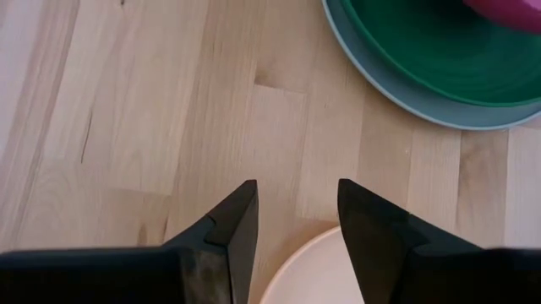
* **viewer distance to pixel (97, 28):** 20.2 centimetres
* **pixel (68, 118) range from camera:** 19.3 centimetres
* **pixel (401, 259) depth value:** 6.3 centimetres
* **depth of pixel (253, 160):** 20.8 centimetres
* **estimated 3D distance, pixel (68, 118) to pixel (60, 181):** 4.5 centimetres
* **pixel (60, 181) observed depth:** 18.8 centimetres
